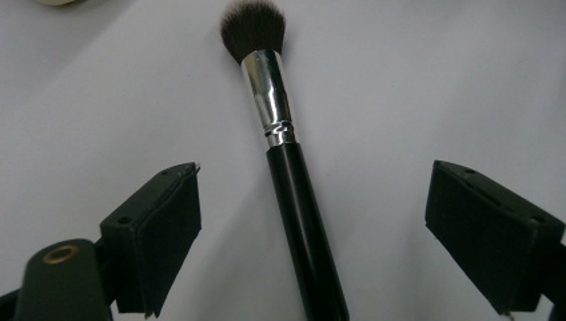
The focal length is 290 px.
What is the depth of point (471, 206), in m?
0.08
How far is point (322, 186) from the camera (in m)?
0.14
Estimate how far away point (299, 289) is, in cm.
12.3
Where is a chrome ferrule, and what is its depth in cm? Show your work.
Position in the image: (262, 66)
Edges: (253, 101), (286, 94)
Apparent span = √((286 - 253)² + (101 - 94)²) = 34 px
Actual span ≈ 1.6 cm
Depth = focal length · actual span / apparent span = 290 · 1.6 / 34 = 13.6 cm
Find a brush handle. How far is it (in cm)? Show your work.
Position in the image: (315, 269)
Edges: (287, 239), (323, 229)
Apparent span = √((323 - 287)² + (239 - 229)²) = 37 px
Actual span ≈ 1.5 cm
Depth = focal length · actual span / apparent span = 290 · 1.5 / 37 = 11.8 cm
